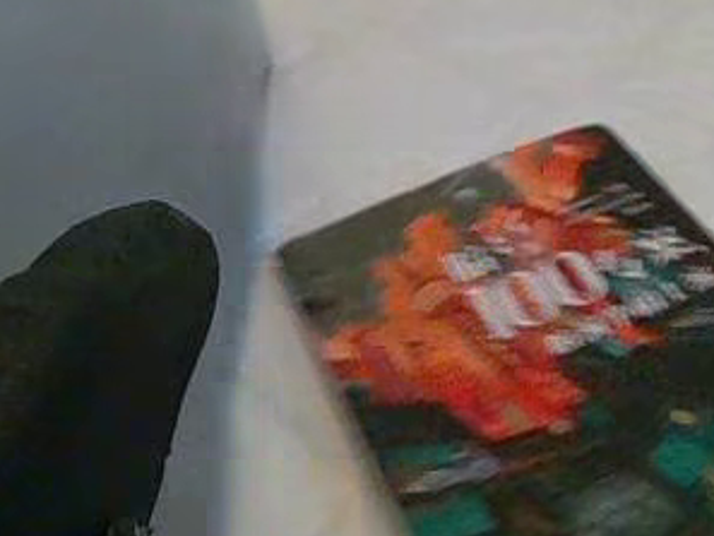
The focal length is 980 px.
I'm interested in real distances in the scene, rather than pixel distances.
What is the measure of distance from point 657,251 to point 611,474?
0.093 meters

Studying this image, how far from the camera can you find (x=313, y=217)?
0.400m

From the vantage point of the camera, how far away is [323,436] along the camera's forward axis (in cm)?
32.2

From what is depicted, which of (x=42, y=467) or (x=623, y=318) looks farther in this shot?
(x=623, y=318)

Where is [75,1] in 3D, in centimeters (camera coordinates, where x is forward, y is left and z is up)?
(24.4, 6.9, 6.6)

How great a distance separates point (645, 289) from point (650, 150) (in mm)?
100

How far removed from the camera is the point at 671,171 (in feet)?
1.328

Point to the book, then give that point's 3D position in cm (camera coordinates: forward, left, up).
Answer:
(592, 429), at (30.4, -7.4, -5.0)

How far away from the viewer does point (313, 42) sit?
49.8 cm

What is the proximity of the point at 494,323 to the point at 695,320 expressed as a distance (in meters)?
0.069

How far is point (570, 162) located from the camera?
1.253 feet

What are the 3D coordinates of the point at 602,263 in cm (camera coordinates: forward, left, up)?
(34.8, -8.9, 0.2)

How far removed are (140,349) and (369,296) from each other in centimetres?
26.8

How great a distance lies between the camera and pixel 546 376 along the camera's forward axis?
1.049ft

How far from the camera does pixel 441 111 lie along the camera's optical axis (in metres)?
0.446

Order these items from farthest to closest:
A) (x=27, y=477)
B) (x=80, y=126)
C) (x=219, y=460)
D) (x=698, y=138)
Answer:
(x=698, y=138), (x=219, y=460), (x=80, y=126), (x=27, y=477)

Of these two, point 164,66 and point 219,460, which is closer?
point 164,66

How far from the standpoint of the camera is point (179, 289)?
95mm
